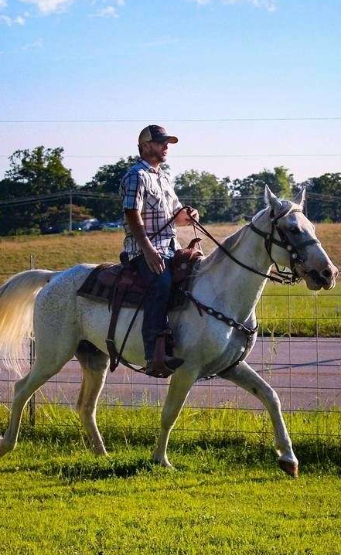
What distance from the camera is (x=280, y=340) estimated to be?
1212 cm

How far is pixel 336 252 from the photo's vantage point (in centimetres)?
4452

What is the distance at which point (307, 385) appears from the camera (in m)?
13.2

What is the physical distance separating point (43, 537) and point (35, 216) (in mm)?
72531

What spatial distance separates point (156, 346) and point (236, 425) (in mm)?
2245

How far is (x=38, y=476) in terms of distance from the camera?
7.59m

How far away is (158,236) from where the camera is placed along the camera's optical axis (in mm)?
7561

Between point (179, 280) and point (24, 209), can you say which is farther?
point (24, 209)

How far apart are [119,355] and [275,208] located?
2001mm

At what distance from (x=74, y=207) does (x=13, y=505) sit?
71125 mm

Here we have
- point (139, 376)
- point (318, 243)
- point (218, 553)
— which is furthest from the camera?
point (139, 376)

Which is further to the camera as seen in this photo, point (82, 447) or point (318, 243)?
point (82, 447)

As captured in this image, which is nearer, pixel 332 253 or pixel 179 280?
pixel 179 280

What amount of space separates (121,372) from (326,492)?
323 inches

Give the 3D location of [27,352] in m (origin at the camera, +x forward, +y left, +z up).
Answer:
(10.84, 1.86, -0.98)

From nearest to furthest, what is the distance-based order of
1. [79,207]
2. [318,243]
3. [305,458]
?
[318,243] → [305,458] → [79,207]

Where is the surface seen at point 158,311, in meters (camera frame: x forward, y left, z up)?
(7.24, 0.10, -0.29)

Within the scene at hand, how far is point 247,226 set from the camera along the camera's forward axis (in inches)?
290

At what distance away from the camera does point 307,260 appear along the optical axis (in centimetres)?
678

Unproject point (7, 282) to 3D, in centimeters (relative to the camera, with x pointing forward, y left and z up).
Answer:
(872, 170, -5)

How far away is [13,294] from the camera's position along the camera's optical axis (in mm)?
8699

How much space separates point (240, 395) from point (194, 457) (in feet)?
14.8

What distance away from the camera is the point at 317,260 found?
671cm
